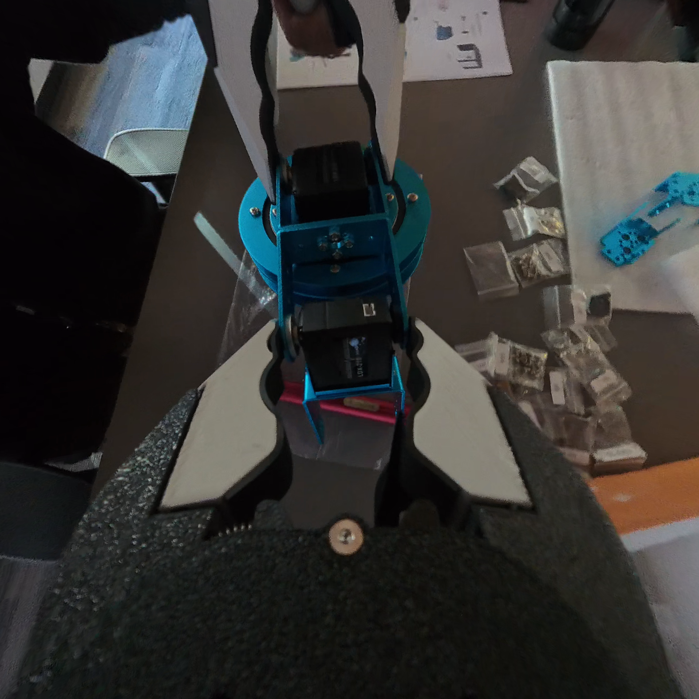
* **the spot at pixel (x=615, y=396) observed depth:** 26.4 centimeters
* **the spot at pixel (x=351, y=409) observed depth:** 25.5 centimeters
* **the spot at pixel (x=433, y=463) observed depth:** 6.8 centimeters
